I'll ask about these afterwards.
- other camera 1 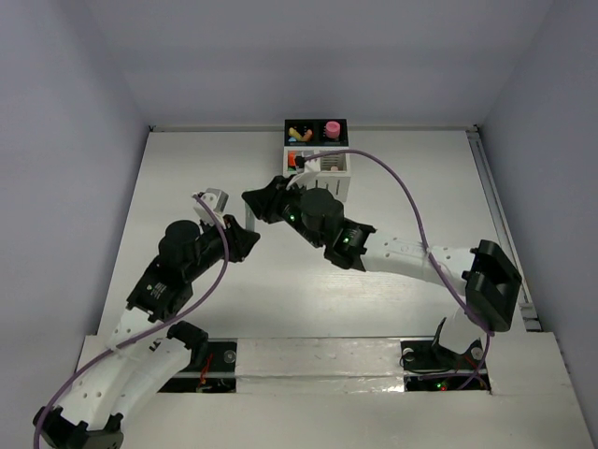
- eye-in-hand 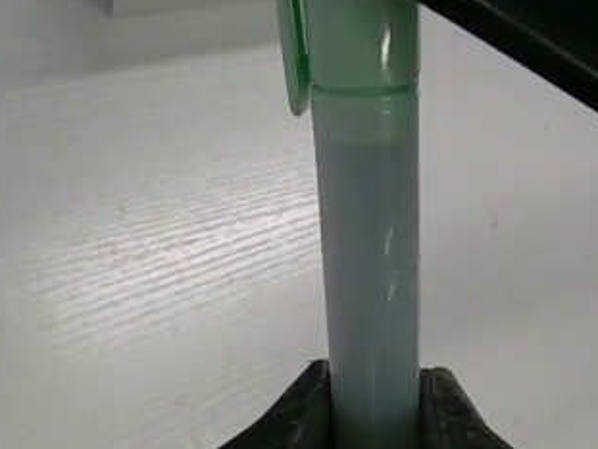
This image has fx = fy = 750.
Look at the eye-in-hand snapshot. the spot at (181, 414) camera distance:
345 mm
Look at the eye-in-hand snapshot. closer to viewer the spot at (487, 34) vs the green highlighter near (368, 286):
The spot at (487, 34)
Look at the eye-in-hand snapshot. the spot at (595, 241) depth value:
457 mm
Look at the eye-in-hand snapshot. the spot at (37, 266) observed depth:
353 mm
